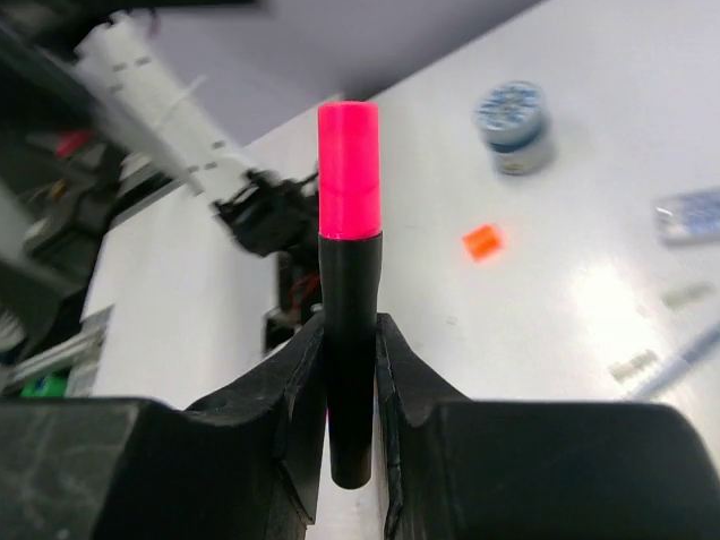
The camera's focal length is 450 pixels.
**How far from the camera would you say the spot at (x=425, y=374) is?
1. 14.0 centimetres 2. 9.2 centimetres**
2

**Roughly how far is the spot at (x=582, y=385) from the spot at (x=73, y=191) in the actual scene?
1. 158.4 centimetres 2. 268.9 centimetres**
2

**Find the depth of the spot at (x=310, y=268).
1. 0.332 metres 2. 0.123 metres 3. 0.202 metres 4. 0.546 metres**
4

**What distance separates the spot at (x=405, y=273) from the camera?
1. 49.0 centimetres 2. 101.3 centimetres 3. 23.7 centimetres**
1

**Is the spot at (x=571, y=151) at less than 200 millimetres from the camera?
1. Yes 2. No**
2

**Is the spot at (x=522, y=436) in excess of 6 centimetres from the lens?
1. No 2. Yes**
1

